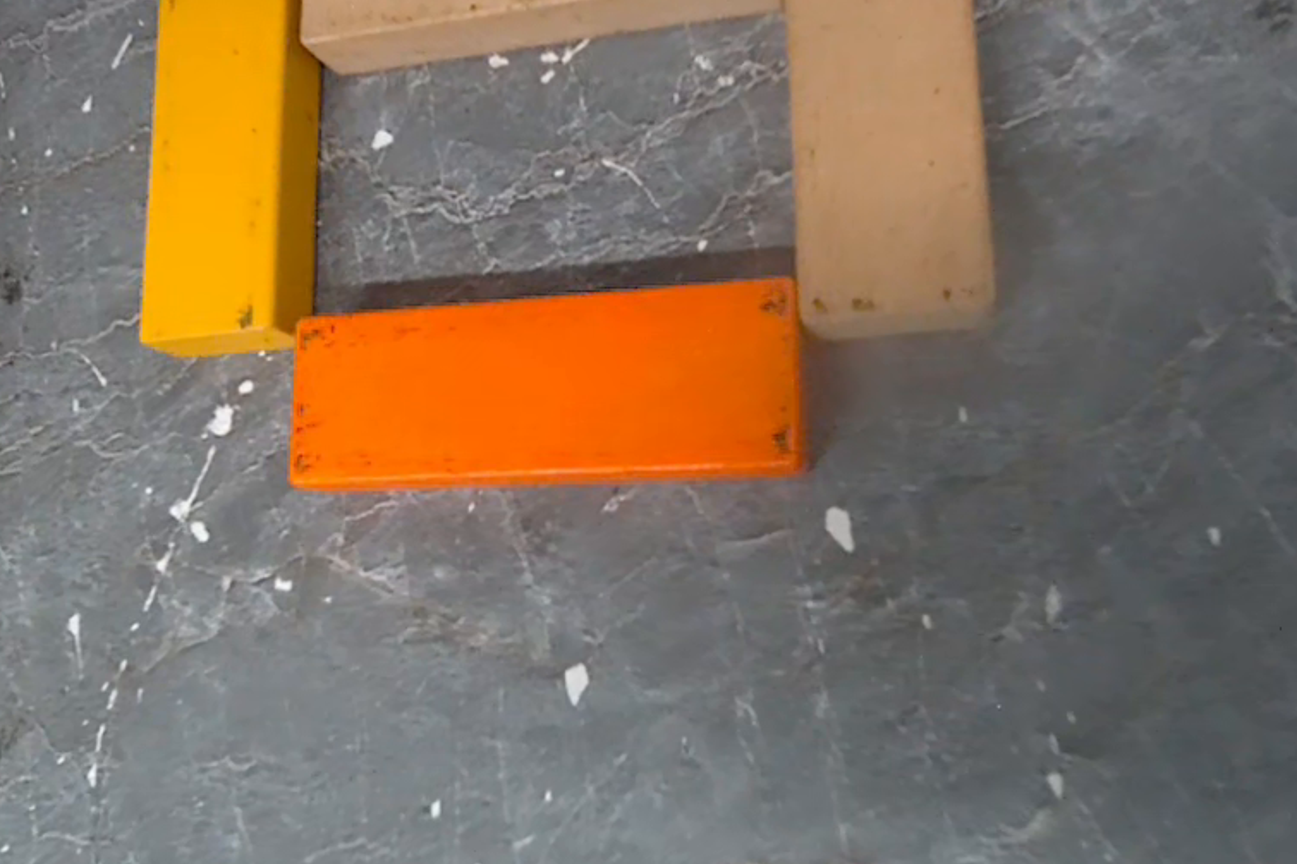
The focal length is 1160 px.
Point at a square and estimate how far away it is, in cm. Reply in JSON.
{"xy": [880, 66], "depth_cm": 18.4}
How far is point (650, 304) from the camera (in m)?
0.188
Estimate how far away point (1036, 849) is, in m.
0.172
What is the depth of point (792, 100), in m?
0.187
